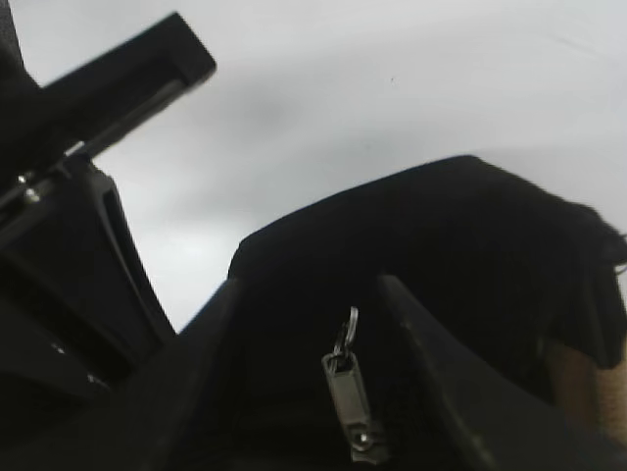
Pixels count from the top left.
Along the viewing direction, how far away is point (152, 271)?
About 32.7 cm.

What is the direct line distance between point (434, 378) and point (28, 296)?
About 10.0 cm.

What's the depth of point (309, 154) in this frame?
About 31.7 cm.

